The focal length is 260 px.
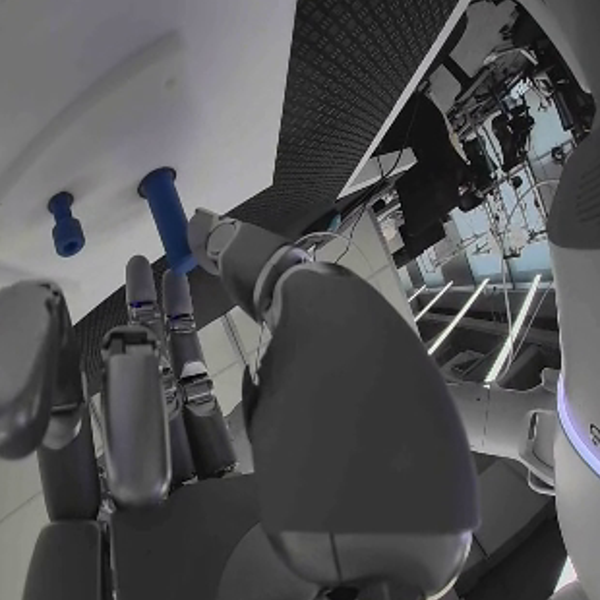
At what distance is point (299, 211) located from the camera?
411 mm

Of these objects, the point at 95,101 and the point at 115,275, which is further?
the point at 115,275

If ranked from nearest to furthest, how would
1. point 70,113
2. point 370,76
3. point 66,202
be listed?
point 70,113, point 66,202, point 370,76

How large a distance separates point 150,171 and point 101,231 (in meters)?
0.043

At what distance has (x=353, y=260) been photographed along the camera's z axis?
1357mm

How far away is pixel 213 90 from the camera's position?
0.336 feet

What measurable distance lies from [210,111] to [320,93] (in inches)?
3.49

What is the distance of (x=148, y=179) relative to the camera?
0.374 feet

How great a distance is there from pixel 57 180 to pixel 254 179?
15.5cm

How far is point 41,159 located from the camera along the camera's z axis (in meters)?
0.058

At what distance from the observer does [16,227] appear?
67 millimetres

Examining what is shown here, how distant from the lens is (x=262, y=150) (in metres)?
0.177

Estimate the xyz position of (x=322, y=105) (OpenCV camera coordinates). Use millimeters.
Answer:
(21, -116, 179)

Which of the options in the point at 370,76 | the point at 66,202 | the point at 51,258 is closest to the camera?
the point at 66,202

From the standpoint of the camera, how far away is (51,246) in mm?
94

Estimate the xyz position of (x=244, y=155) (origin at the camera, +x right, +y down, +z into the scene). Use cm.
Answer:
(-3.5, -8.1, 16.9)

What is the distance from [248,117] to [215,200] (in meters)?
0.073

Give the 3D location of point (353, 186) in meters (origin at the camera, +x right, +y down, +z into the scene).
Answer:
(0.111, -0.181, 0.511)

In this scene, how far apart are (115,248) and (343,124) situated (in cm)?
21.0

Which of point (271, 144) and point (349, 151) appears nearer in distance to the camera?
point (271, 144)

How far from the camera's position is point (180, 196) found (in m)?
0.154

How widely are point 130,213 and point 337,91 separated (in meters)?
0.157
